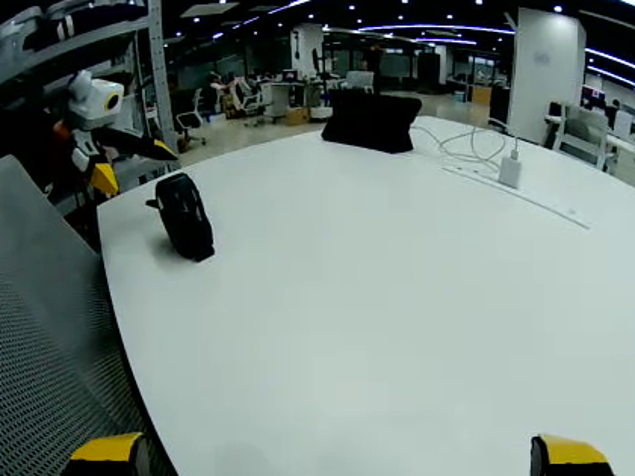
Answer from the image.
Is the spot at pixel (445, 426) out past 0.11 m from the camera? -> Yes
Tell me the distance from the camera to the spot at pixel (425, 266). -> 0.32 m, roughly.
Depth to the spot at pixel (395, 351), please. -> Estimated at 0.23 m.
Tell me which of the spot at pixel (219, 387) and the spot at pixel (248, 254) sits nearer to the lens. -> The spot at pixel (219, 387) is closest.
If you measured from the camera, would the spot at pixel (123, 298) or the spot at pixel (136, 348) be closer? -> The spot at pixel (136, 348) is closer to the camera.
